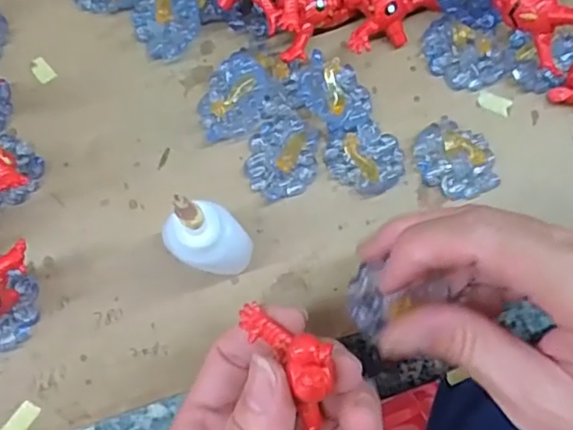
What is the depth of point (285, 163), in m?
0.262
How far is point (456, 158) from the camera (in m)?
0.268
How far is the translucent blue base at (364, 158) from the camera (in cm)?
26.8
